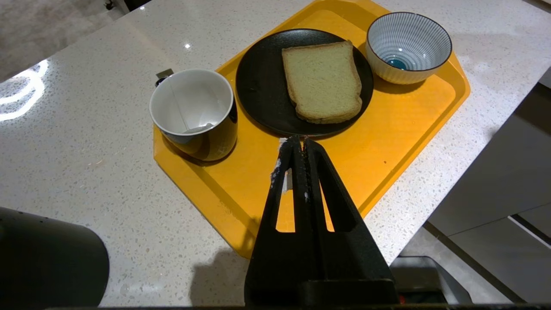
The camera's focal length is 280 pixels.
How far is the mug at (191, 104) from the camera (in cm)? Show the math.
True size: about 10.9 cm
Opposite edges: (186, 69), (201, 161)
Apparent size = sqrt((201 - 186)^2 + (161 - 69)^2) = 93 px
Depth = focal length * true size / apparent size = 280 * 10.9 / 93 = 32.8 cm
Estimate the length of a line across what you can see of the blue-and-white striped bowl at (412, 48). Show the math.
True size: about 11.9 cm
Opposite edges: (365, 48), (452, 48)
Apparent size = 452 - 365 = 87 px
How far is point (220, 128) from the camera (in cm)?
30.7
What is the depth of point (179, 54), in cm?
46.4
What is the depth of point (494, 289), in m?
1.034
